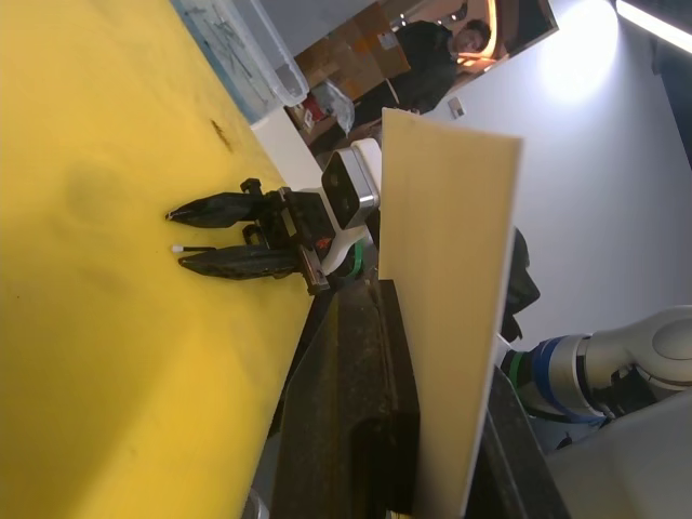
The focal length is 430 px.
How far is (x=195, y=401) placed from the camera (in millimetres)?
198

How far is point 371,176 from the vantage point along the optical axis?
0.28 metres

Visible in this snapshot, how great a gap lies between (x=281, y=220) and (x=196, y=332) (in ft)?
0.33

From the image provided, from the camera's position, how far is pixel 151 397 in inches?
6.95

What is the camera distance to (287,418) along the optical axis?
2.39 inches

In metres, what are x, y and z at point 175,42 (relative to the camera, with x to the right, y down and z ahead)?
(-0.156, -0.197, 0.383)

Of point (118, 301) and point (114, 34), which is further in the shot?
point (114, 34)

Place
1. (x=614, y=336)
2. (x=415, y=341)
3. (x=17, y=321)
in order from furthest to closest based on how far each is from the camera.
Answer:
1. (x=614, y=336)
2. (x=17, y=321)
3. (x=415, y=341)

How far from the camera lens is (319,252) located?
0.30 metres

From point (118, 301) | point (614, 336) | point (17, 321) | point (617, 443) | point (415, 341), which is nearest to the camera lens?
point (415, 341)

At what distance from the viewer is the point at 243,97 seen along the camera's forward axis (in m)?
0.48

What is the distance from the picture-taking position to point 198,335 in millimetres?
221

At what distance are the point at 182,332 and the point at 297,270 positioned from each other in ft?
0.33

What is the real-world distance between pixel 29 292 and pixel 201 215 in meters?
0.12

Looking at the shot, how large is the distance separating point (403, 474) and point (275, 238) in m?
0.24

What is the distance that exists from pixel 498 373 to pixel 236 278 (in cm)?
22.2

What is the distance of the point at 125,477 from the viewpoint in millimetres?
150

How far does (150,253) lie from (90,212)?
35 mm

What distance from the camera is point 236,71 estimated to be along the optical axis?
47.0cm

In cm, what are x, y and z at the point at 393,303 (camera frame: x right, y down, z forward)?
(0.8, 0.7, 7.4)

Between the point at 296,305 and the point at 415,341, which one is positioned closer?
the point at 415,341

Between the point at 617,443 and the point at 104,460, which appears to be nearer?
the point at 104,460

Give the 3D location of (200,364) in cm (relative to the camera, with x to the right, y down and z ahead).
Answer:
(-7.3, 5.2, 21.3)
